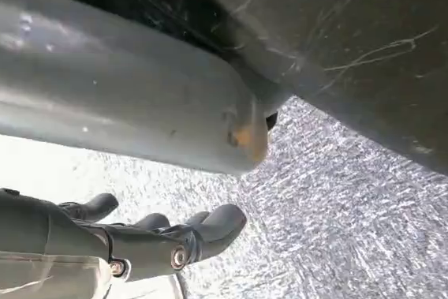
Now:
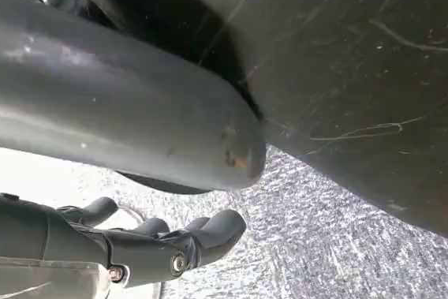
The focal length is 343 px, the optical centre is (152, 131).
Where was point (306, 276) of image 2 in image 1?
[335, 283]
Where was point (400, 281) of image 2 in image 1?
[435, 276]
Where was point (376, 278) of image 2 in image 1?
[409, 275]
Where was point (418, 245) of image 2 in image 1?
[447, 235]
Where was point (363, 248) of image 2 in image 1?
[390, 245]
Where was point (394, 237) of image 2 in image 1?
[420, 229]
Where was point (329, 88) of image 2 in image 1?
[333, 4]
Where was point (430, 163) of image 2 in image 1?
out of view
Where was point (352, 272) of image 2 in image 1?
[383, 273]
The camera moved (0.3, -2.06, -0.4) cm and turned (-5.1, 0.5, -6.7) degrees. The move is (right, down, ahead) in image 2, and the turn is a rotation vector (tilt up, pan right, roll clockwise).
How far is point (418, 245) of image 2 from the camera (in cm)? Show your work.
In image 1: (447, 235)
Lens distortion: small
Corrected for the turn = (447, 235) rotated by (5.1, -0.5, 6.7) degrees = (422, 234)
Parallax in y = 234 - 245 = -11 px
Pixels from centre = 234 - 131 = 103 px
Depth = (focal length * move down - pixels from centre * move ahead) / parallax = (343 * (-2.06) - 103 * (-0.4)) / (-11) = (-706.58 - (-41.2)) / (-11) = -665.38 / (-11) = 60.5 cm
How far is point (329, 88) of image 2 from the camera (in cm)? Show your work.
In image 1: (333, 4)
Lens distortion: small
Corrected for the turn = (333, 4) rotated by (5.1, -0.5, 6.7) degrees = (351, -8)
Parallax in y = -8 - 88 = -96 px
Pixels from centre = -8 - 131 = -139 px
Depth = (focal length * move down - pixels from centre * move ahead) / parallax = (343 * (-2.06) - (-139) * (-0.4)) / (-96) = (-706.58 - 55.6) / (-96) = -762.18 / (-96) = 7.9 cm
